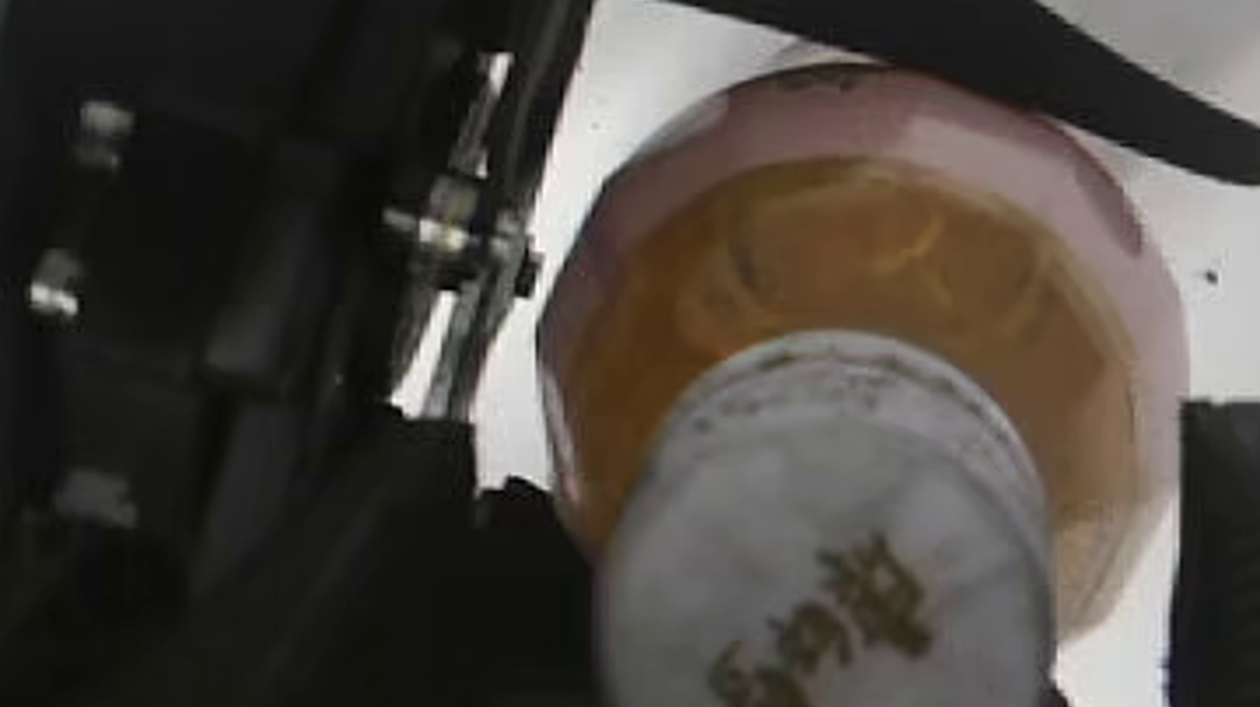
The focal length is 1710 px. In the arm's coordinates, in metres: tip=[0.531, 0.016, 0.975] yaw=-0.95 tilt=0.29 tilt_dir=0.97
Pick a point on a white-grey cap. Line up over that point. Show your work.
White-grey cap: pixel (824, 596)
Spot straight below the gripper: (832, 542)
Offset right in the image: about 0.001 m
Offset up in the image: about 0.002 m
Image right, in the arm's axes = (cos(yaw), sin(yaw)) = (cos(-0.95), sin(-0.95)) = (0.582, -0.813)
Image up, in the arm's axes = (-sin(yaw), cos(yaw)) = (0.813, 0.582)
Move = offset right * image right + offset up * image up = 0.001 * (0.582, -0.813) + 0.002 * (0.813, 0.582) = (0.002, 0.000) m
Goal = tip + move = (0.531, 0.016) + (0.002, 0.000) = (0.533, 0.016) m
Length of the move = sqrt(0.002^2 + 0.000^2) = 0.002 m
Lined up to begin with (within 0.02 m)? 0.002 < 0.02, so yes
